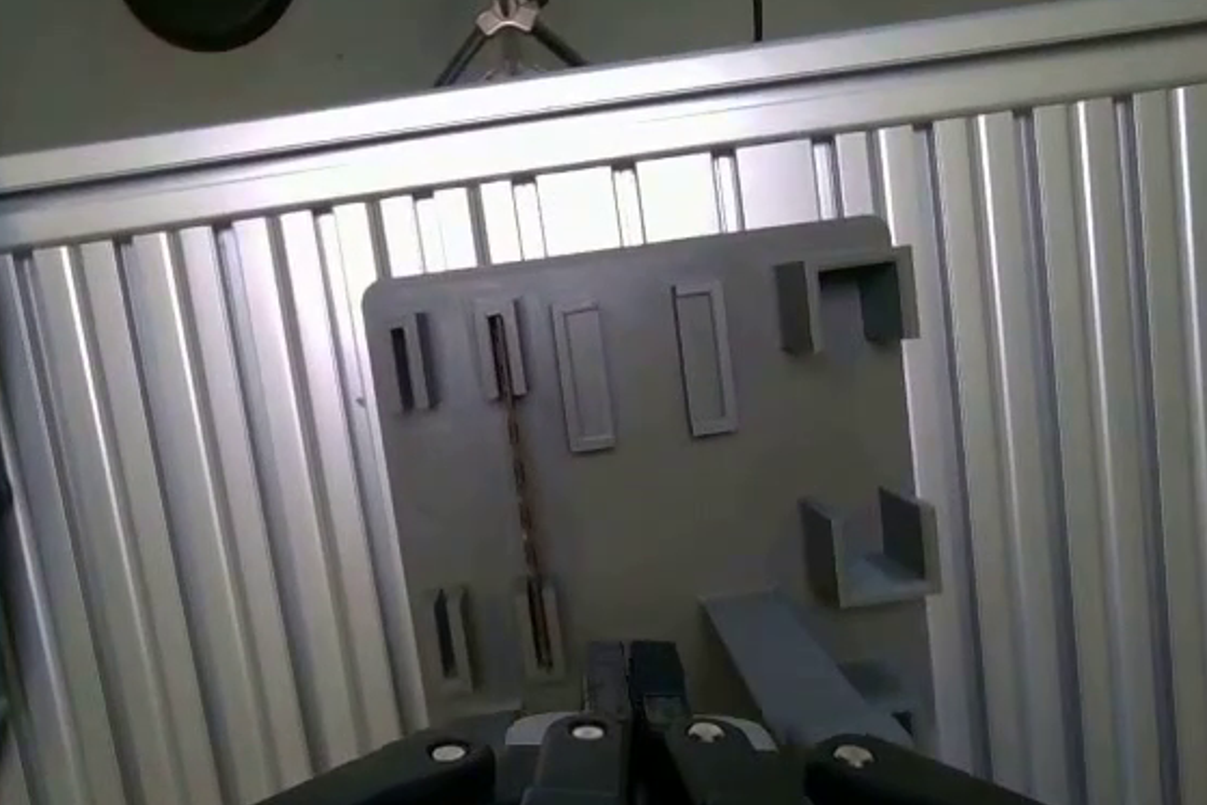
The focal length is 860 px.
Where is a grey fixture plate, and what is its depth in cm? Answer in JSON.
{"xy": [711, 383], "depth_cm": 32.8}
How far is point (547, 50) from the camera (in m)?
0.947
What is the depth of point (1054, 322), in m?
0.340
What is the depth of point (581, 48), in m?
1.093
